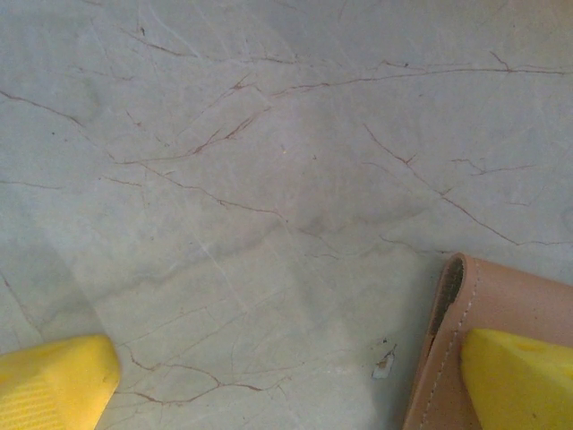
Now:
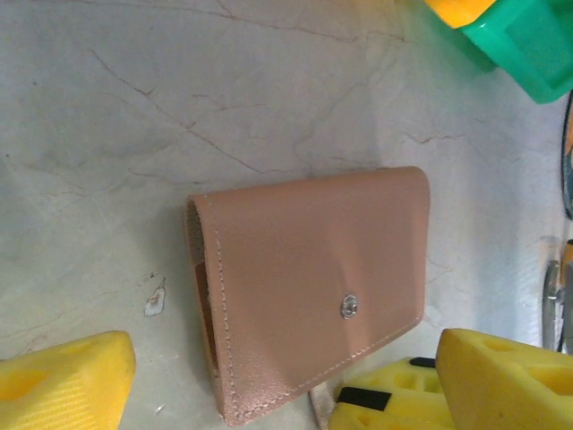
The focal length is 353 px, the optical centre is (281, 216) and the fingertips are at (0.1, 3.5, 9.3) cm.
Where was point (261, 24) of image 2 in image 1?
[544, 72]
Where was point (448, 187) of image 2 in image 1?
out of view
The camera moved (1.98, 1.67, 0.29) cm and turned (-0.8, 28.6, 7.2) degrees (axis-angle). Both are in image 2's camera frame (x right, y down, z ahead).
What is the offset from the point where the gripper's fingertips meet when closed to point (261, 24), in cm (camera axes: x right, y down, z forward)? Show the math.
Same point in image 1: (544, 72)
Lens distortion: small
Without the rotation = (544, 72) rotated by (0.8, -28.6, -7.2) degrees = (317, 77)
Parallax in x = 317 - 261 = 56 px
Pixels from centre = 317 - 281 = 36 px
Depth = (focal length * move right - pixels from centre * move ahead) / parallax = (353 * 1.98 - 36 * 0.29) / 56 = (698.94 - 10.44) / 56 = 688.5 / 56 = 12.3 cm
Right of the camera = (x - centre x) * depth / focal length = (261 - 281) * 12.3 / 353 = -0.7 cm
Down from the camera = (y - centre y) * depth / focal length = (24 - 216) * 12.3 / 353 = -6.7 cm
Offset = (right, down, depth) - fingertips = (-0.7, -6.7, 12.3) - (0.1, 3.5, 9.3) = (-0.8, -10.2, 3.0) cm
Between the fingers? no
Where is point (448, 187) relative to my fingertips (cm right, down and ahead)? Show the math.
Same point in image 1: out of view, so can't triangulate
Depth by eye ≈ 21.2 cm
Right of the camera = (x - centre x) * depth / focal length = (448 - 281) * 21.2 / 353 = 10.0 cm
Down from the camera = (y - centre y) * depth / focal length = (187 - 216) * 21.2 / 353 = -1.7 cm
Offset = (right, down, depth) - fingertips = (10.0, -1.7, 21.2) - (0.1, 3.5, 9.3) = (9.9, -5.2, 11.9) cm
Between the fingers? no
